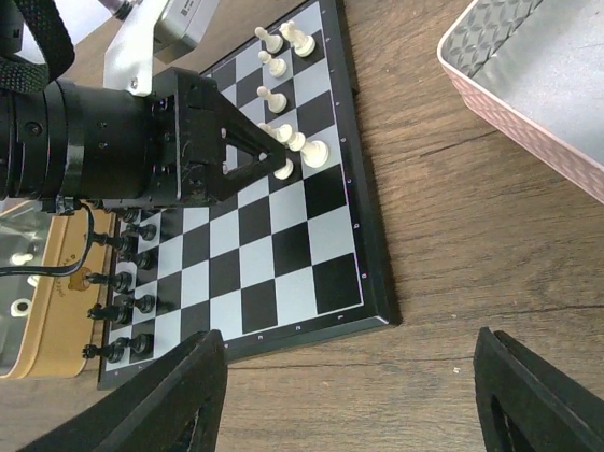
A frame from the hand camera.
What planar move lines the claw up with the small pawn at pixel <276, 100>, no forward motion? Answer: Left: 5.7 centimetres and up: 0.7 centimetres.
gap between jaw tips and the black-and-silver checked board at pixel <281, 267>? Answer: 19.3 centimetres.
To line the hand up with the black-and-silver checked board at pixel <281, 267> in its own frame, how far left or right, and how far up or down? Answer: Left: 4.5 centimetres and down: 8.6 centimetres.
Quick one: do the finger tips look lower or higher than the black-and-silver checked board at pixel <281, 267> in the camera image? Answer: Lower.
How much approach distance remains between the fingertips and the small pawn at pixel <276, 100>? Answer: 25.9 centimetres.
